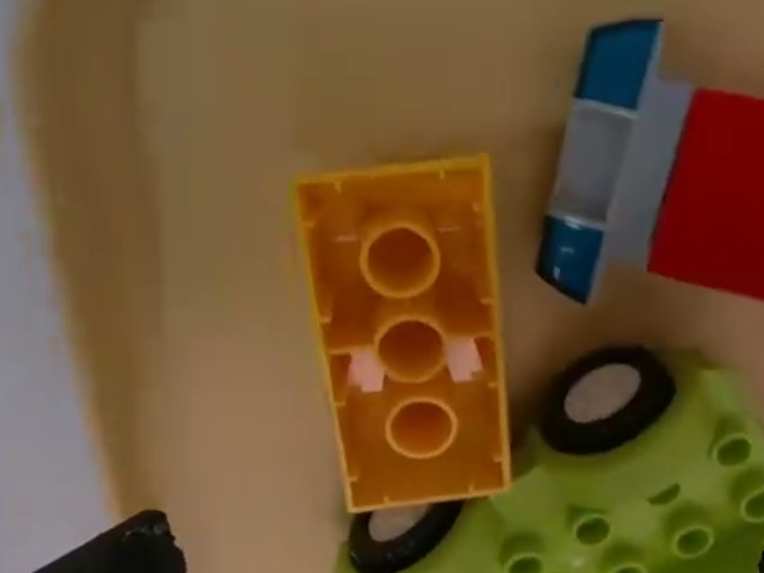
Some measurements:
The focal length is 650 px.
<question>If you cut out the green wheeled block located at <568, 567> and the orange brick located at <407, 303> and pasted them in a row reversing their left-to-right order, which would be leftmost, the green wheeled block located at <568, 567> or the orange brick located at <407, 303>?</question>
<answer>the green wheeled block</answer>
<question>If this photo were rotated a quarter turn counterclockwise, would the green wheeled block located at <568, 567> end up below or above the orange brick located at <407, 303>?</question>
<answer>above</answer>
